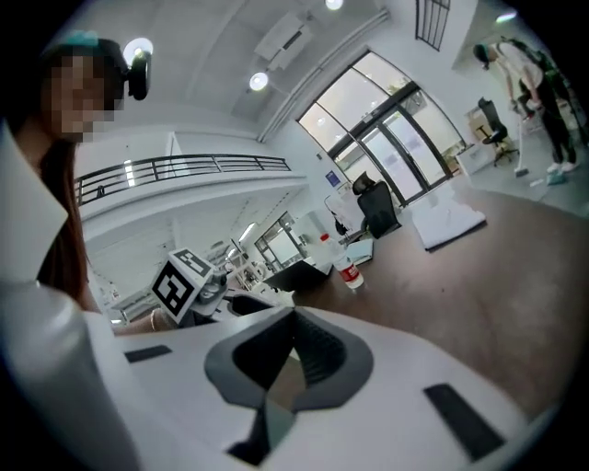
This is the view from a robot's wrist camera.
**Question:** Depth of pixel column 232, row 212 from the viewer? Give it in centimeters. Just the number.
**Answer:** 343.1

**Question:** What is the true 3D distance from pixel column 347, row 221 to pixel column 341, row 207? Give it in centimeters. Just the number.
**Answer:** 40.9

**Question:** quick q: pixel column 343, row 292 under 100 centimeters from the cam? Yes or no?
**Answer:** Yes

